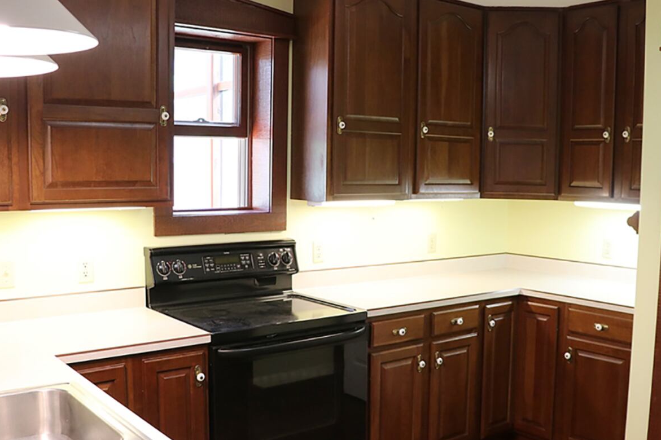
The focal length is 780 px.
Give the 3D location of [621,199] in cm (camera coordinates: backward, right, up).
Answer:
(-380, 143, 10)

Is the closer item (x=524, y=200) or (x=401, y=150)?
(x=401, y=150)

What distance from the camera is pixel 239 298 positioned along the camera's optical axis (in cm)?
360

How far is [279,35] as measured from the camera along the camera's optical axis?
361cm

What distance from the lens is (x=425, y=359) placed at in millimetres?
3659

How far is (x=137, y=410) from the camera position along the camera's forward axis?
279 centimetres

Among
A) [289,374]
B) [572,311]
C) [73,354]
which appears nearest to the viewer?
[73,354]

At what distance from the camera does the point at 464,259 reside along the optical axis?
4.55m

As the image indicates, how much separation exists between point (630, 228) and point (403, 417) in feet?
5.29

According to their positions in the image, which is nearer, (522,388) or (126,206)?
(126,206)

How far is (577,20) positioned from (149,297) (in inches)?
99.3

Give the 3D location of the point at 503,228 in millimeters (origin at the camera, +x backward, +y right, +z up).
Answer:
(-4771, 1061, -54)

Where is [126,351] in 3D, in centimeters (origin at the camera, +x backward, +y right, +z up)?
(-273, -70, -45)

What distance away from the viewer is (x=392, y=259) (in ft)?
13.9

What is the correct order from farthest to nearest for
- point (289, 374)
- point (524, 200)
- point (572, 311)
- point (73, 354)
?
point (524, 200), point (572, 311), point (289, 374), point (73, 354)

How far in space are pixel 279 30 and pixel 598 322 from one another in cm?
202

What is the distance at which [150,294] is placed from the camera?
336 cm

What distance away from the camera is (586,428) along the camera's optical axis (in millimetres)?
3749

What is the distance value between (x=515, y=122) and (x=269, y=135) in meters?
1.35

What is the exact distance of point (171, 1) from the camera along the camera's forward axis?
3.05 metres

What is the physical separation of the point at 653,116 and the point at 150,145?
208 cm

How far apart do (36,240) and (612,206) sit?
2685mm
